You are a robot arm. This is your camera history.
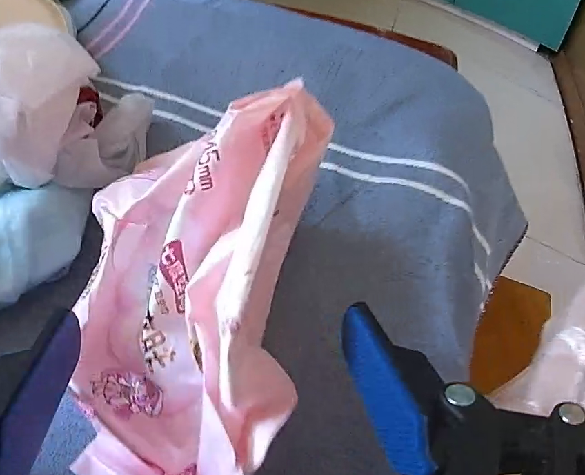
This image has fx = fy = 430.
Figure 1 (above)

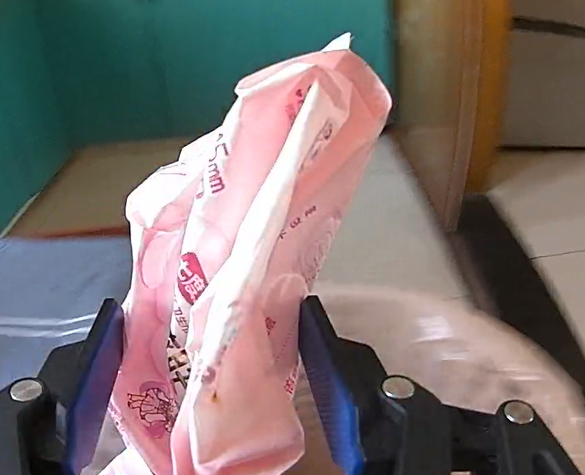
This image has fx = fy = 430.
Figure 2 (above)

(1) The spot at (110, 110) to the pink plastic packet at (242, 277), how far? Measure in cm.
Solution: 160.4
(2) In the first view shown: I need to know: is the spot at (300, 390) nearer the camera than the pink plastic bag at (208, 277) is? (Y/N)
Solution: N.
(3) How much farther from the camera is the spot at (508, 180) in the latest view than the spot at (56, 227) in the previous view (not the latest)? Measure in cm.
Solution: 117.9
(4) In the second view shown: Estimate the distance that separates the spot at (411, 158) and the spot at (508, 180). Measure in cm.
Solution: 36.3
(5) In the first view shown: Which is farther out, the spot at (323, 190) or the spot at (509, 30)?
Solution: spot at (509, 30)
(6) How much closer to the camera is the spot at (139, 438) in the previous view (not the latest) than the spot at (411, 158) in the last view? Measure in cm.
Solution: 125.0
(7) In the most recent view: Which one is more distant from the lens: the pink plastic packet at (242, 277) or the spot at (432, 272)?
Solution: spot at (432, 272)
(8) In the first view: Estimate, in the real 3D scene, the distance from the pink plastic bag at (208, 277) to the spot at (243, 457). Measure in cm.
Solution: 4.6
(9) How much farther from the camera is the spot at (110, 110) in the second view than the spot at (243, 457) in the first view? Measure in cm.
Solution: 136.6
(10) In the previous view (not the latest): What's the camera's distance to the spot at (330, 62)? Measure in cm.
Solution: 22.9
